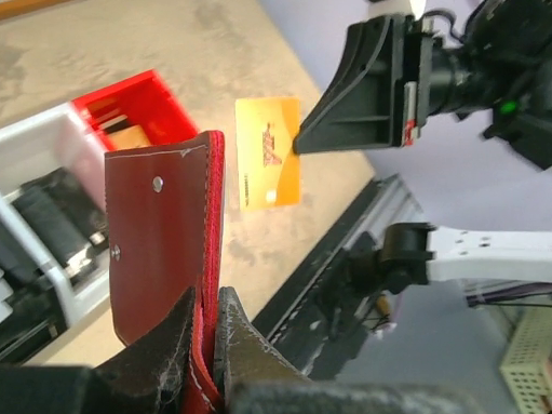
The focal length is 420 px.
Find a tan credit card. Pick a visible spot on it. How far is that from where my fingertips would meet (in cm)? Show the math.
Where the fingertips would meet: pixel (212, 297), depth ≈ 14.8 cm
Tan credit card: pixel (267, 122), depth ≈ 32.1 cm
Ahead = object depth - fingertip depth = 32.1 - 14.8 = 17.3 cm
Right of the fingertips ≈ 3.3 cm
Down from the fingertips ≈ -10.4 cm
Distance = sqrt(ahead^2 + right^2 + down^2) = sqrt(17.3^2 + 3.3^2 + (-10.4)^2) = 20.5 cm
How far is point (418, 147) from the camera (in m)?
0.82
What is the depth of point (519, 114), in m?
0.34
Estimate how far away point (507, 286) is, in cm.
84.0
